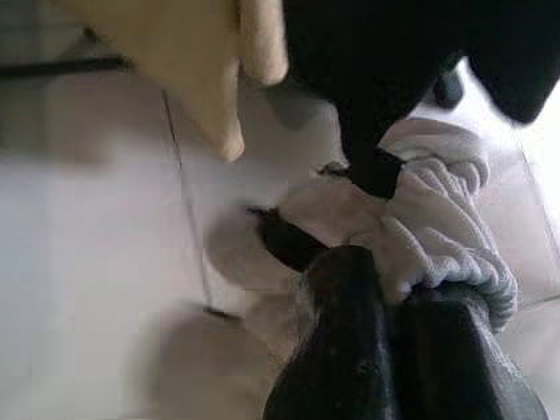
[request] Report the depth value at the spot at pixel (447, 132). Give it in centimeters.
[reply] 12.7 cm
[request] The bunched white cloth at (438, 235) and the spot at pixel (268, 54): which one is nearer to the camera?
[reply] The bunched white cloth at (438, 235)
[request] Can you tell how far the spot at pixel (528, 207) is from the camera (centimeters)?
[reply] 87.7 cm
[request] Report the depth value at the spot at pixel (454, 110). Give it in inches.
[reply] 35.4 in
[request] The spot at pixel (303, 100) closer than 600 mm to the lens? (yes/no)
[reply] No
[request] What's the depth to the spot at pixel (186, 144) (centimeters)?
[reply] 86.2 cm
